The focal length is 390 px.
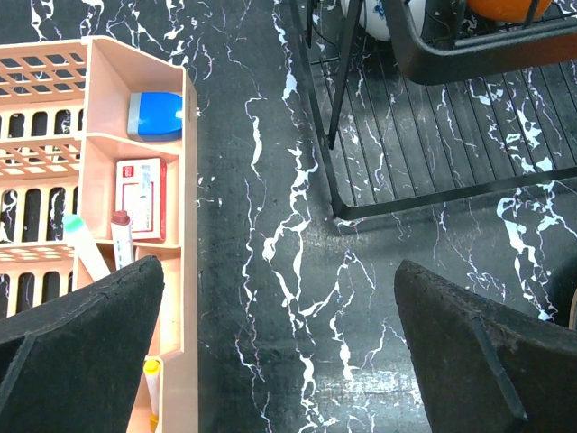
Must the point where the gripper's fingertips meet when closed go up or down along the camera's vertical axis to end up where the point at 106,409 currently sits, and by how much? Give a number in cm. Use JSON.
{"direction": "down", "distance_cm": 3.2}

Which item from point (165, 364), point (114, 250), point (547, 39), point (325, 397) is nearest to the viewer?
point (547, 39)

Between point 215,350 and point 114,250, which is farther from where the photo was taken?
point 215,350

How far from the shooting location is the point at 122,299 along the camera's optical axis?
0.366 ft

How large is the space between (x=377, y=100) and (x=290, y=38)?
0.110 metres

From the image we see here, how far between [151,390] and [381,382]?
0.184 metres

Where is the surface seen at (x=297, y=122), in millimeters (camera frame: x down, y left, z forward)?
(-91, -8, 377)

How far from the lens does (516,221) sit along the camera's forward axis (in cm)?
34.9

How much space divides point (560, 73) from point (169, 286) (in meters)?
0.421

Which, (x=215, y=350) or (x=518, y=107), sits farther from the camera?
(x=518, y=107)

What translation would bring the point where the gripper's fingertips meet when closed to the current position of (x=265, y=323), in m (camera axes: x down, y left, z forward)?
(0.074, 0.016, 0.189)

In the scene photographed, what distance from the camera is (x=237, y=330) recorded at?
33.8cm

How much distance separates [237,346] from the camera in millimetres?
335

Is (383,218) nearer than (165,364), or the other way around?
(165,364)

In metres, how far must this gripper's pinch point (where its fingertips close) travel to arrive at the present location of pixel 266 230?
0.207

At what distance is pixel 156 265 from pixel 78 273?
15.6 centimetres

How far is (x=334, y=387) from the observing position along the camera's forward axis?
1.066 feet

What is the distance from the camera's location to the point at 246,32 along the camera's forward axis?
1.310 ft

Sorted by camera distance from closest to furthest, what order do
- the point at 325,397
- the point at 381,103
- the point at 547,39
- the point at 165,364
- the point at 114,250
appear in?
the point at 547,39, the point at 165,364, the point at 114,250, the point at 325,397, the point at 381,103

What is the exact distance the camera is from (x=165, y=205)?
33.1cm

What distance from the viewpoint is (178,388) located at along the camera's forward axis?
279 mm

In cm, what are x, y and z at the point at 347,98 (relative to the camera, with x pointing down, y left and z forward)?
(-11.4, -5.7, 38.1)

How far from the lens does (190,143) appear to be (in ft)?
1.146

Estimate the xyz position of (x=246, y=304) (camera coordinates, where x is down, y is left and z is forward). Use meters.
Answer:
(0.077, 0.037, 0.342)

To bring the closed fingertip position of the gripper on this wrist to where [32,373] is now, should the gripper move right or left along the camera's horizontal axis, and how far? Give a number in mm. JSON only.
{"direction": "left", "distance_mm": 44}

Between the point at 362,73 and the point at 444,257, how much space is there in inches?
7.55

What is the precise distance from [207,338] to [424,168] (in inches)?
9.80
